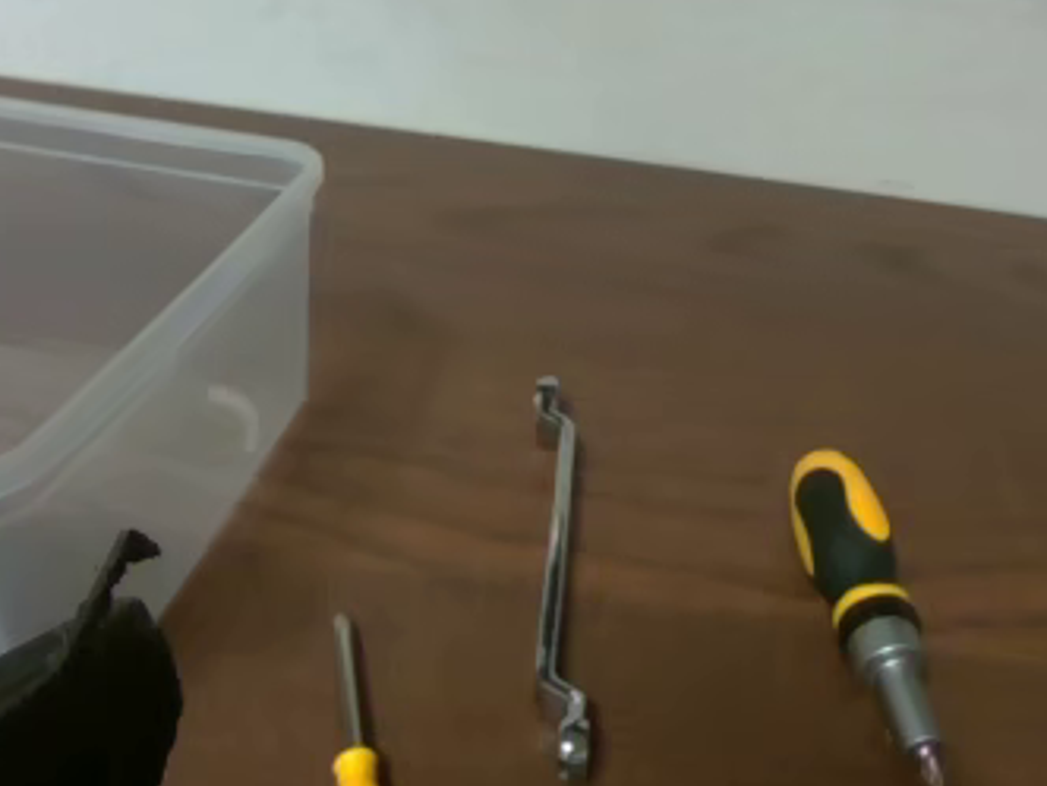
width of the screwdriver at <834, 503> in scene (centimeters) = 2.4
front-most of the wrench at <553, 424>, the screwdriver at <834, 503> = screwdriver
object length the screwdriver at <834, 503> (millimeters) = 101
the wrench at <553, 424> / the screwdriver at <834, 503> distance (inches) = 4.5
